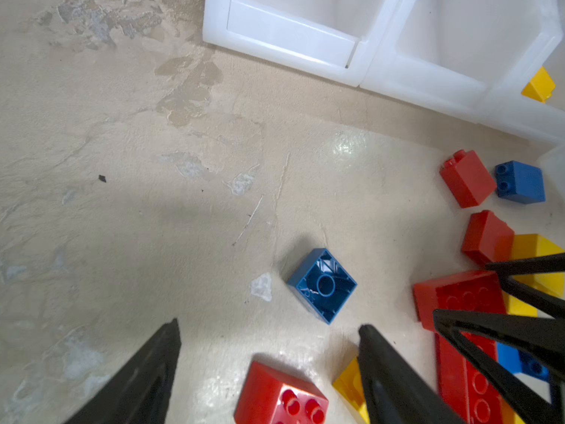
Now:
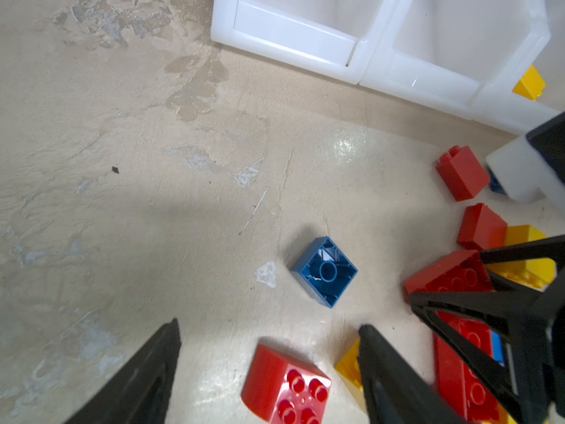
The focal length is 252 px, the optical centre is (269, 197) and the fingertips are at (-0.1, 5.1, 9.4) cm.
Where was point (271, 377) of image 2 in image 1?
[265, 396]
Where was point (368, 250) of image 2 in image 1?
[368, 260]
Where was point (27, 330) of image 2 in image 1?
[7, 350]
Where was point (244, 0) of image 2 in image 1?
out of view
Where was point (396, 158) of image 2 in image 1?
[398, 163]
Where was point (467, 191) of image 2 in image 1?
[472, 198]
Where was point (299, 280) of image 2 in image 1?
[295, 294]
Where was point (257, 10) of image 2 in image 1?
[252, 9]
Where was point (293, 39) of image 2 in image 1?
[290, 40]
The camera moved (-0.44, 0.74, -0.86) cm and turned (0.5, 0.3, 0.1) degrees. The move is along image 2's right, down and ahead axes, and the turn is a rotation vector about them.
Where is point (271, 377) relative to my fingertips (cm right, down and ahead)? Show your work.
Same point in image 1: (265, 396)
Lens distortion: small
Without the rotation = (265, 396) rotated by (-0.5, -0.3, -0.1) degrees = (264, 400)
Shift in y = 400 - 377 = 23 px
Pixels from centre = 400 - 197 = 203 px
Depth = (focal length × move down - pixels from centre × move ahead) / shift = (252 × 0.74 - 203 × (-0.86)) / 23 = (186.48 - (-174.58)) / 23 = 361.06 / 23 = 15.7 cm
Right of the camera ≈ 0.1 cm
Down from the camera ≈ 10.6 cm
From the fingertips = (right, down, depth) - fingertips = (0.1, 10.6, 15.7) - (-0.1, 5.1, 9.4) = (0.2, 5.5, 6.3) cm
Between the fingers? no
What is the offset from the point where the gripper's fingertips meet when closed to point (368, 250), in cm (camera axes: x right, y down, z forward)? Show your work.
Same point in image 1: (368, 260)
Lens distortion: small
Without the rotation = (368, 260) rotated by (-0.5, -0.3, -0.1) degrees = (367, 262)
Shift in y = 262 - 250 = 12 px
Pixels from centre = 262 - 197 = 65 px
Depth = (focal length × move down - pixels from centre × move ahead) / shift = (252 × 0.74 - 65 × (-0.86)) / 12 = (186.48 - (-55.9)) / 12 = 242.38 / 12 = 20.2 cm
Right of the camera ≈ 7.9 cm
Down from the camera ≈ 4.0 cm
From the fingertips = (right, down, depth) - fingertips = (7.9, 4.0, 20.2) - (-0.1, 5.1, 9.4) = (8.0, -1.1, 10.8) cm
Between the fingers? no
